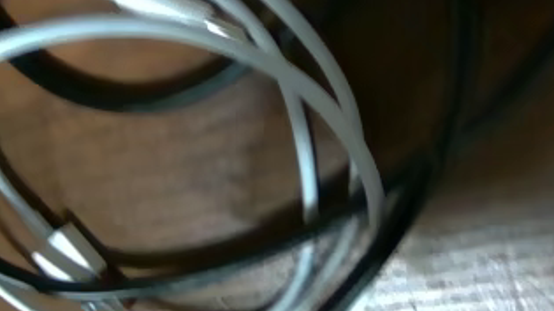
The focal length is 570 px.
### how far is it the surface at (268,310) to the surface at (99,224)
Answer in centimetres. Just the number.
4.5

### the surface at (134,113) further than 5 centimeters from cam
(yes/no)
Yes.

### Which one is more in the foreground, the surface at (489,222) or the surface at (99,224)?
surface at (489,222)

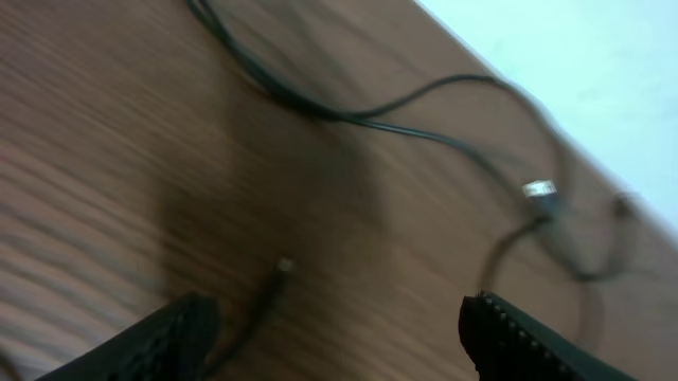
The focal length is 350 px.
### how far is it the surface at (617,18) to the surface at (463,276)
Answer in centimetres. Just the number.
22.4

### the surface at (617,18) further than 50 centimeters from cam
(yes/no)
No.

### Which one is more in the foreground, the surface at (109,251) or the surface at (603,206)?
surface at (109,251)

